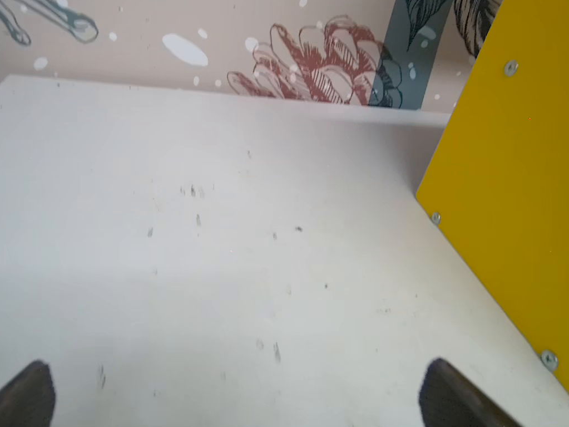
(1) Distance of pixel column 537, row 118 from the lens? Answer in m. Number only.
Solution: 0.272
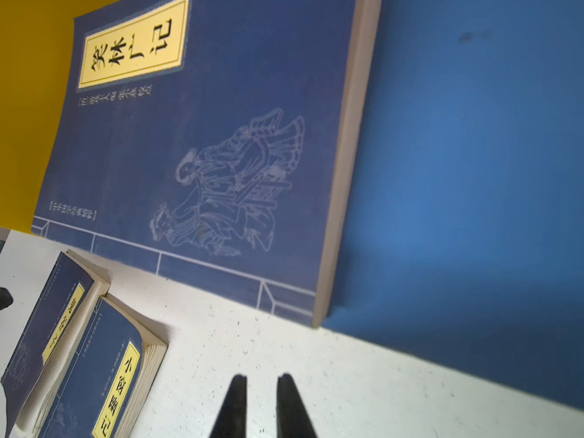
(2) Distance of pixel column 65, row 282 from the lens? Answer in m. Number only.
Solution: 0.378
